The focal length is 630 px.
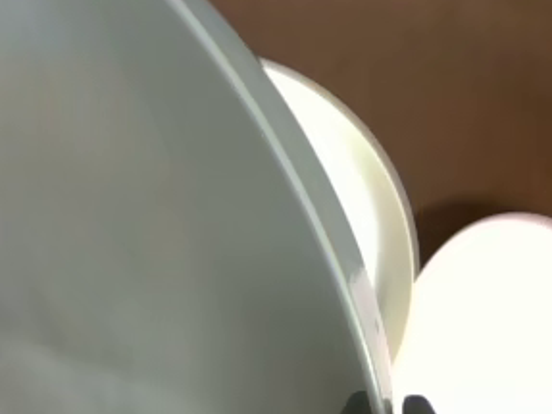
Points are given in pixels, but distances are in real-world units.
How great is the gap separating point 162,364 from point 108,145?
0.04 m

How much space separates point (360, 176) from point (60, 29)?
0.23 metres

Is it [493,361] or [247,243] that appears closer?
[247,243]

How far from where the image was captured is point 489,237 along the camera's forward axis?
13.66 inches

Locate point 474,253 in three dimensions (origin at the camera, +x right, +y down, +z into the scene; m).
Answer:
(0.115, 0.027, 0.348)

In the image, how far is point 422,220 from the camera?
1.161 ft

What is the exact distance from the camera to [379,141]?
35.9cm

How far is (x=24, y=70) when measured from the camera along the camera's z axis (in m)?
0.12

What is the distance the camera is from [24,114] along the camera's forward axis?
0.398 ft

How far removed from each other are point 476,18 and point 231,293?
14.37 inches

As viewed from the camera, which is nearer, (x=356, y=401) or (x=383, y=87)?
(x=356, y=401)

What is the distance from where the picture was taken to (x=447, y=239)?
1.166 feet

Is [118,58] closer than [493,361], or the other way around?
[118,58]

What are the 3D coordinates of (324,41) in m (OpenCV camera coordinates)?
(0.029, -0.097, 0.366)

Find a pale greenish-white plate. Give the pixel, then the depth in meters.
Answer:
(29, 258), 0.133 meters

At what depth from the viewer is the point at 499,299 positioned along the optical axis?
352 millimetres

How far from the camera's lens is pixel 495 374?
338mm

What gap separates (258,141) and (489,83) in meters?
0.34
